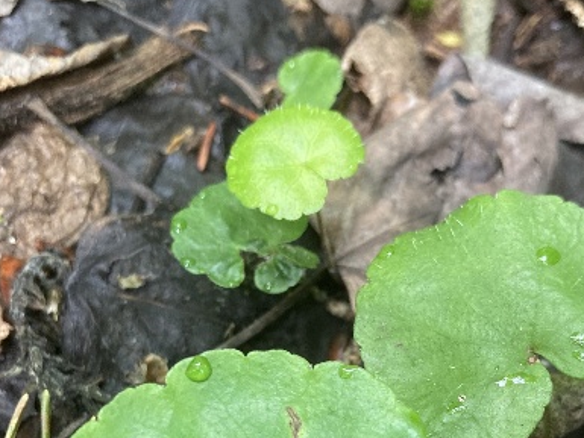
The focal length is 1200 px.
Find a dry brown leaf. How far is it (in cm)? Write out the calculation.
Position in the image: (436, 173)
Edges: (323, 234), (548, 106)
Size in the image = √((548 - 323)² + (234 - 106)²) = 259 px
Physical size ≈ 3.7 cm
Distance = focal length × physical size / size in the image = 1200 × 3.7 / 259 = 17.1 cm
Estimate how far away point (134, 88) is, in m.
0.176
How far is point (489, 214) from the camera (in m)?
0.142
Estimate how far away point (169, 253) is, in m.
0.166
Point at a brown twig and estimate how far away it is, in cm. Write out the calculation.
Position in the image: (94, 153)
Edges: (29, 102), (161, 203)
Size in the image = √((161 - 29)² + (203 - 102)²) = 166 px
Physical size ≈ 2.4 cm
Distance = focal length × physical size / size in the image = 1200 × 2.4 / 166 = 17.3 cm
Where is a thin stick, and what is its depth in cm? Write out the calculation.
Position in the image: (188, 49)
Edges: (94, 0), (263, 103)
Size in the image = √((263 - 94)² + (103 - 0)²) = 198 px
Physical size ≈ 3.0 cm
Distance = focal length × physical size / size in the image = 1200 × 3.0 / 198 = 18.2 cm
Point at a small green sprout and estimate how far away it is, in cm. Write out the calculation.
Position in the image: (272, 184)
Edges: (217, 284), (339, 62)
Size in the image = √((339 - 217)² + (284 - 62)²) = 253 px
Physical size ≈ 3.4 cm
Distance = focal length × physical size / size in the image = 1200 × 3.4 / 253 = 16.1 cm
